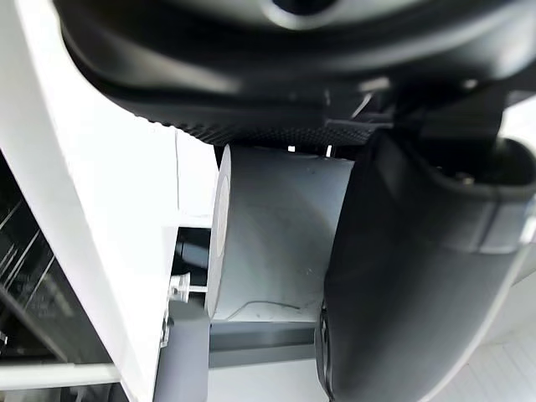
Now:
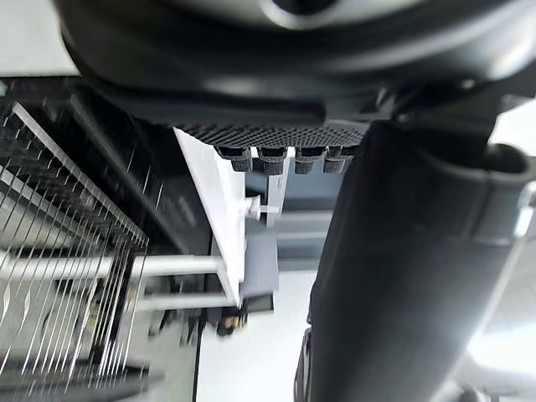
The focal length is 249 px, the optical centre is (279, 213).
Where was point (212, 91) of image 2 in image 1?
on the gripper
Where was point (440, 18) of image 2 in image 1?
on the gripper
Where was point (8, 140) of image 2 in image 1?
out of view
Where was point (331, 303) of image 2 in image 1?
on the gripper
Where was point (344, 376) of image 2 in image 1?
on the gripper
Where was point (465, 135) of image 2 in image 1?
on the gripper
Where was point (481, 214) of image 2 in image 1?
on the gripper
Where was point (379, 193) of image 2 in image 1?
on the gripper
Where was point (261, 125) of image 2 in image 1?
on the gripper
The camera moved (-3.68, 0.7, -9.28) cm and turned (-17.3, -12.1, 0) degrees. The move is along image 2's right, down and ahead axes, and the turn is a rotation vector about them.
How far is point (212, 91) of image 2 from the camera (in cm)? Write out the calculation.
In image 1: it moves with the camera, so can't triangulate
Depth by eye ≈ 4.8 cm
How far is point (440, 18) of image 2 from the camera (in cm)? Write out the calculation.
In image 1: it moves with the camera, so can't triangulate
Depth by eye ≈ 3.5 cm
